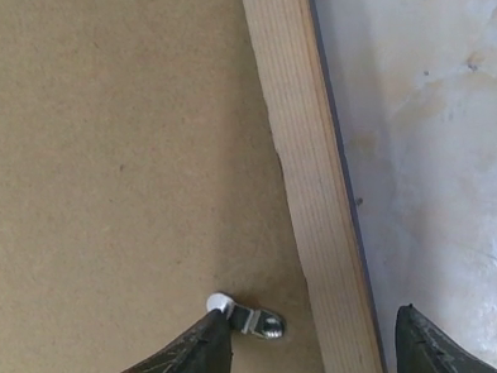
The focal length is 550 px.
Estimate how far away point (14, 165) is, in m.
0.156
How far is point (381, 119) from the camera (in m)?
0.146
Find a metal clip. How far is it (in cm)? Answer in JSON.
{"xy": [258, 321], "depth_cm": 15.8}
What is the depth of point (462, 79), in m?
0.142
